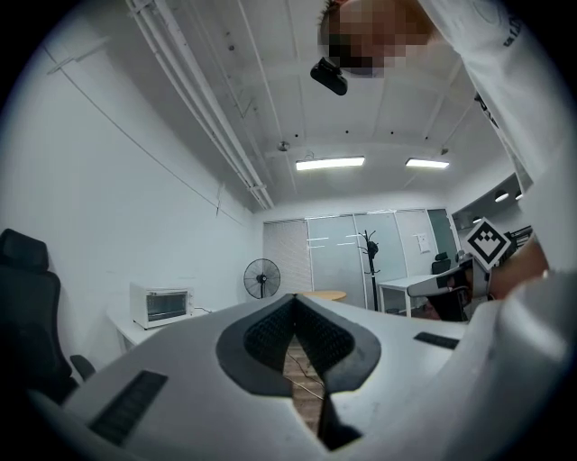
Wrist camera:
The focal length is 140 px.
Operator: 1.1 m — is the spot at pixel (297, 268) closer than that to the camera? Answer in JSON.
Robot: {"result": false}
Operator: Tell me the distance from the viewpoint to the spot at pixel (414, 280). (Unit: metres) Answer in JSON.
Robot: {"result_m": 1.88}
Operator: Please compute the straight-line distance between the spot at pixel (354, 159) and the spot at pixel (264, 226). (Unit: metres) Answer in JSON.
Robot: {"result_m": 2.34}
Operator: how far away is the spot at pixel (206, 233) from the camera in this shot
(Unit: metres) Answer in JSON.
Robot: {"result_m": 1.69}
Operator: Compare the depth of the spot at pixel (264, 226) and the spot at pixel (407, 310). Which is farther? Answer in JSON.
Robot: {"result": "spot at pixel (264, 226)"}
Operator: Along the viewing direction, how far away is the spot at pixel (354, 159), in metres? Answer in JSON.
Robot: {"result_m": 1.99}
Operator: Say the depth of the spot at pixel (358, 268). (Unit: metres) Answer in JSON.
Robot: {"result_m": 2.63}
